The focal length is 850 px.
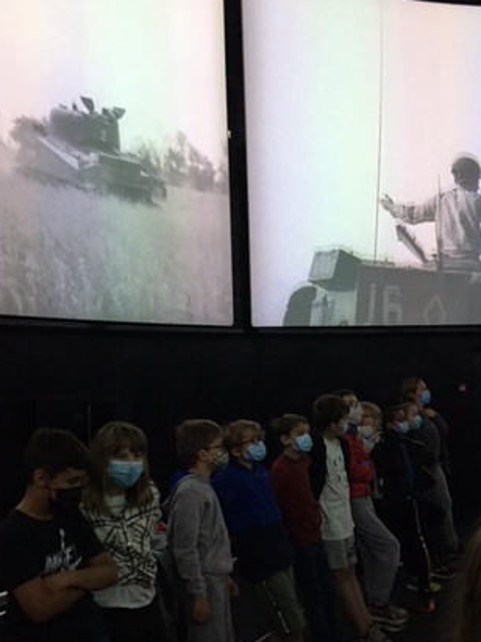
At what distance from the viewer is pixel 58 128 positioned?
6.95 metres

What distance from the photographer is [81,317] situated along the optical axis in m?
7.09

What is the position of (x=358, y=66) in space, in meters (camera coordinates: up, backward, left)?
(2.85, -9.72, -1.33)

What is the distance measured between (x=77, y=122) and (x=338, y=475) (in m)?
3.66

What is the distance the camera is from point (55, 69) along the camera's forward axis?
22.8 ft

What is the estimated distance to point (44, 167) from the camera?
22.4 feet

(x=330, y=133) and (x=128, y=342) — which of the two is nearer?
(x=128, y=342)

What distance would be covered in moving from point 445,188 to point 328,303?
2.10 m

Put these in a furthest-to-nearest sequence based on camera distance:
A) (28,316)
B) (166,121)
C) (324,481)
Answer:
(166,121)
(28,316)
(324,481)

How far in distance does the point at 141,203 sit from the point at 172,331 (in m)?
1.18

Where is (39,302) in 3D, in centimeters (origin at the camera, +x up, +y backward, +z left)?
(14, -672, 156)

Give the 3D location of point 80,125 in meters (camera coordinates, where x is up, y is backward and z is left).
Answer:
(1.59, -7.15, 1.31)

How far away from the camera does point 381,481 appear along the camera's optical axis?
21.9ft

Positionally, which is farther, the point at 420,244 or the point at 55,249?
the point at 420,244

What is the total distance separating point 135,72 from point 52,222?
1735 mm

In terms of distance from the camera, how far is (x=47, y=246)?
6.82 meters

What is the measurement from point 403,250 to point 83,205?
4.16 m

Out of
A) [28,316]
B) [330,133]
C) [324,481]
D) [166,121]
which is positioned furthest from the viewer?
[330,133]

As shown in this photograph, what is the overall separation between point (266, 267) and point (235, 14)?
2.62 metres

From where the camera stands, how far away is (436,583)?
711 cm

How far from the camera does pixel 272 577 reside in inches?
175

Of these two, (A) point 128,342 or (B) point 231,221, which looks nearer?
(A) point 128,342

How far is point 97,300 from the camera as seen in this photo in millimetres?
7286
